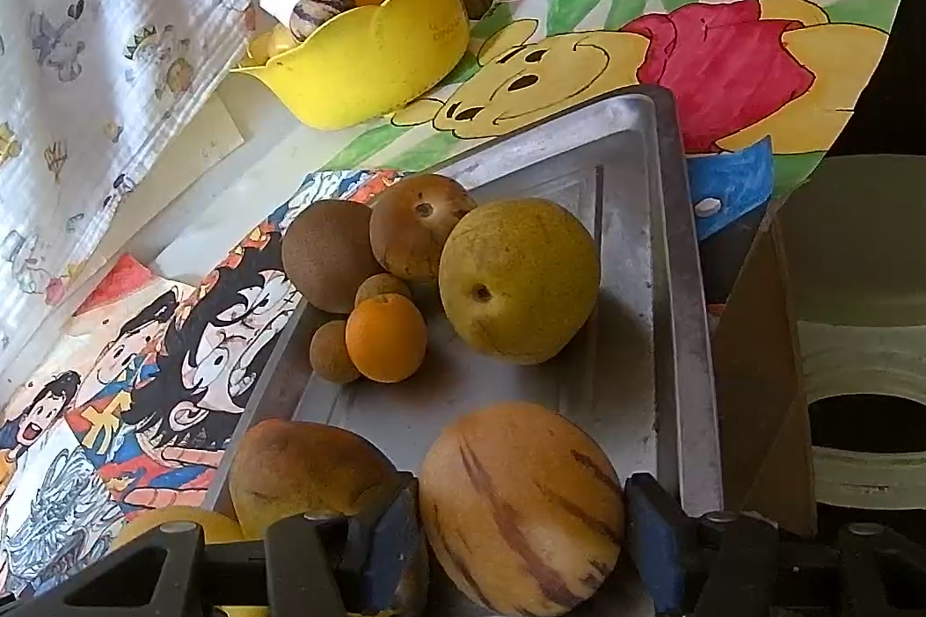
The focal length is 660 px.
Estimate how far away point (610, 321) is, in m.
0.223
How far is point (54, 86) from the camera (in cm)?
41.3
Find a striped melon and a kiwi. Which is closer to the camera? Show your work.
Striped melon: at (520, 492), depth ≈ 12.5 cm
Kiwi: at (329, 258), depth ≈ 29.0 cm
Compare the depths: 12.5 < 29.0
Closer: striped melon
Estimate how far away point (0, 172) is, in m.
0.377
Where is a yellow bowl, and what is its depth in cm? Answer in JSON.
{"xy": [368, 60], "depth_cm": 44.1}
